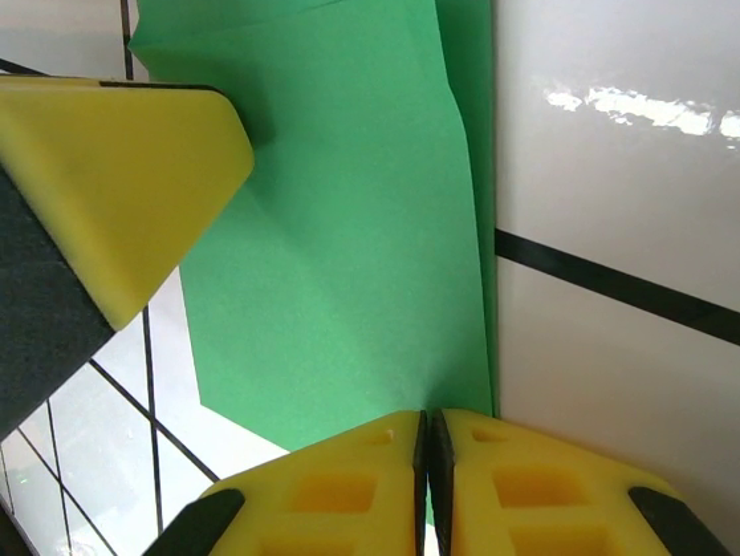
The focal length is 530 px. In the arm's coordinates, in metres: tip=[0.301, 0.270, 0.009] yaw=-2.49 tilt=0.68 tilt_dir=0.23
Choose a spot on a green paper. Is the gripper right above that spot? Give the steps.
Green paper: pixel (334, 300)
Where the gripper would land: (435, 436)
Offset right in the picture: about -0.023 m
Offset up in the picture: about 0.021 m
Picture right, in the arm's axes = (cos(yaw), sin(yaw)) = (cos(-2.49), sin(-2.49)) = (-0.795, -0.606)
Picture up, in the arm's axes = (-sin(yaw), cos(yaw)) = (0.606, -0.795)
Move = offset right * picture right + offset up * picture up = -0.023 * (-0.795, -0.606) + 0.021 * (0.606, -0.795) = (0.031, -0.003) m
Target = tip + move = (0.301, 0.270) + (0.031, -0.003) = (0.332, 0.267) m
Length of the move = sqrt(0.031^2 + (-0.003)^2) = 0.031 m
Lined up (within 0.02 m)? 0.031 >= 0.02, so no
